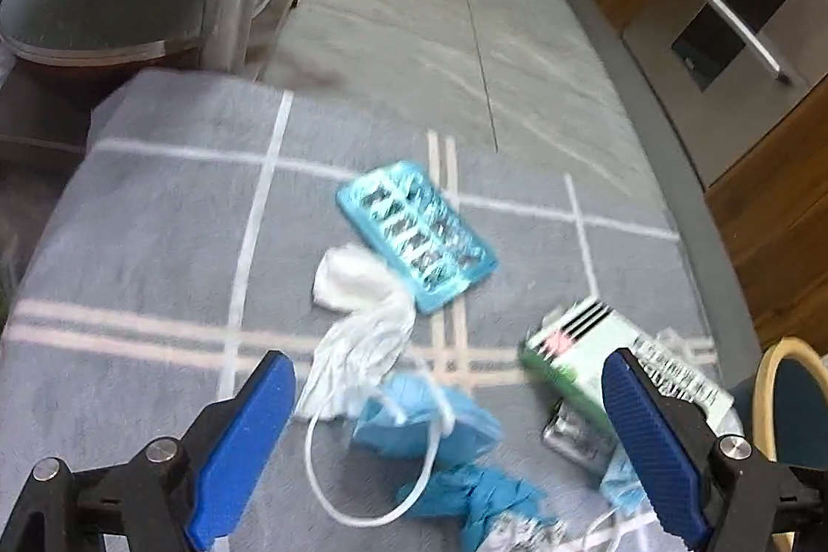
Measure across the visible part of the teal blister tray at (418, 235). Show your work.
Real size ~ 10.2 cm
Edge pixels: (367, 171), (464, 292)
Apparent size = sqrt((464 - 367)**2 + (292 - 171)**2) = 155 px
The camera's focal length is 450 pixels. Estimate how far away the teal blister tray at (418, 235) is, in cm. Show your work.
Distance = focal length * real size / apparent size = 450 * 10.2 / 155 = 29.6 cm
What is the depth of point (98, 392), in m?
0.157
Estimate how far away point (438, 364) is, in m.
0.249
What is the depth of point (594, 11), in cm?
127.8
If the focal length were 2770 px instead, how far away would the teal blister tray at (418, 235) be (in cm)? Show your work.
Distance = focal length * real size / apparent size = 2770 * 10.2 / 155 = 182.3 cm
